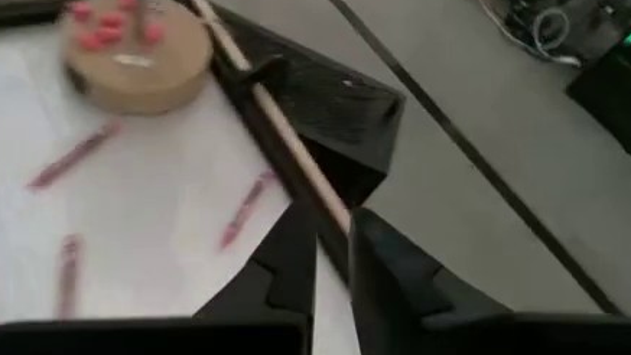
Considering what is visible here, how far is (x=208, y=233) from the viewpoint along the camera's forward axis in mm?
397

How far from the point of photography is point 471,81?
88.28 inches

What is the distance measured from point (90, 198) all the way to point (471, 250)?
1.43 metres

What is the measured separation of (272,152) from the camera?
455mm

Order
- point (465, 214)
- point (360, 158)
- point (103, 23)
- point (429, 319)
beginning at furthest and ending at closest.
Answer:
point (465, 214) → point (360, 158) → point (103, 23) → point (429, 319)

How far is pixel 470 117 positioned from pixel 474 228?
1.980 feet

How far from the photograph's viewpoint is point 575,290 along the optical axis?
161.5 centimetres

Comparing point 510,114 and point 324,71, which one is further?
point 510,114

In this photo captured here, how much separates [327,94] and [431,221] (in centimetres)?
83.7

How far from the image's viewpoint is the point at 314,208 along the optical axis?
1.435ft

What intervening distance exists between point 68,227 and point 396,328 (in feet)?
1.14

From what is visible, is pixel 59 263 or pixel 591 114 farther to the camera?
pixel 591 114

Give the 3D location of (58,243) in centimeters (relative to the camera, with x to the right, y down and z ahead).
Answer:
(-19.5, 5.0, 34.5)

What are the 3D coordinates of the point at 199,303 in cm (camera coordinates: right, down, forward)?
(-9.0, 9.7, 36.3)

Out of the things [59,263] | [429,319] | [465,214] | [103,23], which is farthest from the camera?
[465,214]

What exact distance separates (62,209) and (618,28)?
2.98 metres

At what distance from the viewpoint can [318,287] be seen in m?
0.43

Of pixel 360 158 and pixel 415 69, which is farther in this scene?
pixel 415 69

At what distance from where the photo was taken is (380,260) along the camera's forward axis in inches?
3.16

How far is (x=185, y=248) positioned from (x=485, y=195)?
1.59 metres

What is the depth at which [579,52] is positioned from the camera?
100.68 inches

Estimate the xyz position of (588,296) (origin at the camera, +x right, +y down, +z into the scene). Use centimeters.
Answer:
(89.4, 38.9, 161.3)

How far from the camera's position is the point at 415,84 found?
2093 millimetres
